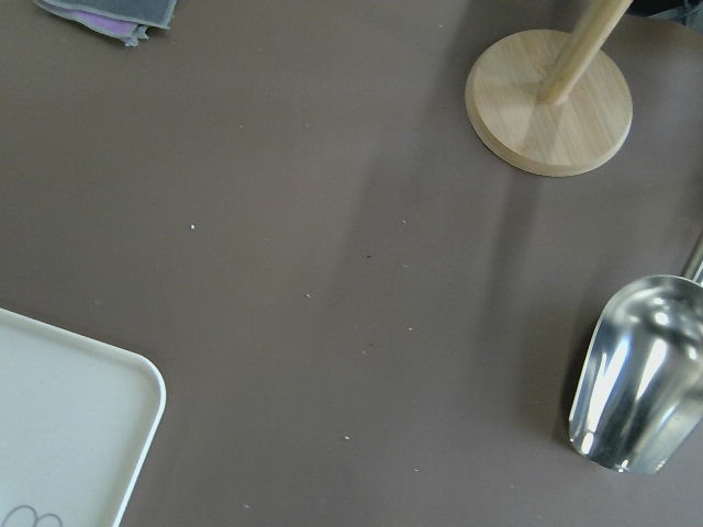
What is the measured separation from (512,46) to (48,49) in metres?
0.438

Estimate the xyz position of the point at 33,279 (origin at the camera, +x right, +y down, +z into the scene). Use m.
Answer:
(-0.260, 0.014, 0.413)

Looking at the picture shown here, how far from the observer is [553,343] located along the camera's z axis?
40.1cm

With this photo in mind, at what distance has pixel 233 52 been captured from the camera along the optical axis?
1.586 feet

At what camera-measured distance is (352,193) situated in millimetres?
439

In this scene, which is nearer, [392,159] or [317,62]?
[392,159]

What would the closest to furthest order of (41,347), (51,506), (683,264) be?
(51,506) → (41,347) → (683,264)

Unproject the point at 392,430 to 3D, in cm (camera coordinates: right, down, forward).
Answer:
(3.0, 12.6, 37.9)

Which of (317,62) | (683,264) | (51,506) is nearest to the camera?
(51,506)

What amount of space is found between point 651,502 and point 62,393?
17.45 inches

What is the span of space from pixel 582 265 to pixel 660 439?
0.141 meters

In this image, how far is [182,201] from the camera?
1.428 ft

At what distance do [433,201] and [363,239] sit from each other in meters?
0.070

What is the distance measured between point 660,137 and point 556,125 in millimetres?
101

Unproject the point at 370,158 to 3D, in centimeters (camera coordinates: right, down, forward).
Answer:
(1.6, -9.1, 45.0)

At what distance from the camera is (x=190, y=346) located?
1.303 feet

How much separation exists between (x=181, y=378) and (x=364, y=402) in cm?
14.1

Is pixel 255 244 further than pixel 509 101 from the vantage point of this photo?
No

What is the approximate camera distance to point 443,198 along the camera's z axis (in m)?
0.438

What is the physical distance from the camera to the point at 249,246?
423mm

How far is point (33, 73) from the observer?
47.4 centimetres

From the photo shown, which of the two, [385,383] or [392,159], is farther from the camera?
[392,159]

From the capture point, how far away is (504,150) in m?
0.443
